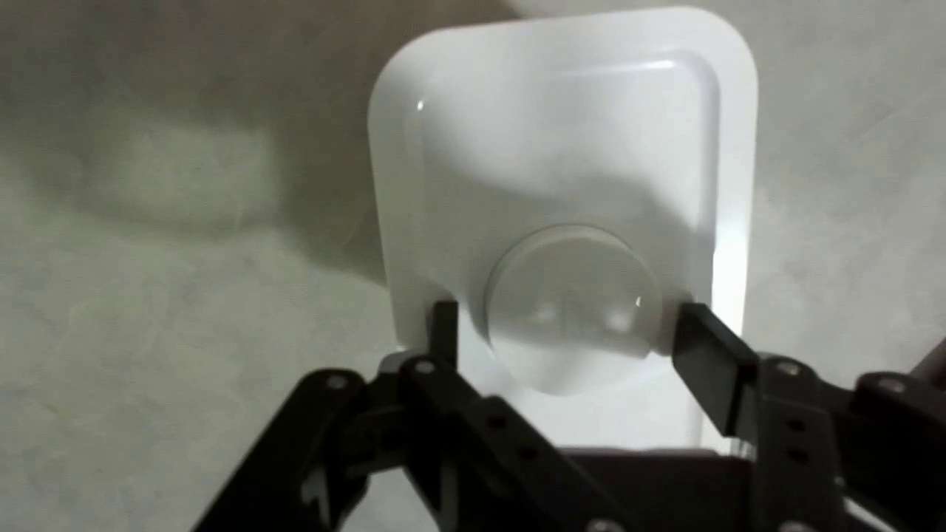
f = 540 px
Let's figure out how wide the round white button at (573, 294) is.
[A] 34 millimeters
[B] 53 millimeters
[B] 53 millimeters
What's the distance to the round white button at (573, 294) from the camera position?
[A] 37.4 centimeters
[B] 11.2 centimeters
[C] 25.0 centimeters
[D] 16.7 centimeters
[D] 16.7 centimeters
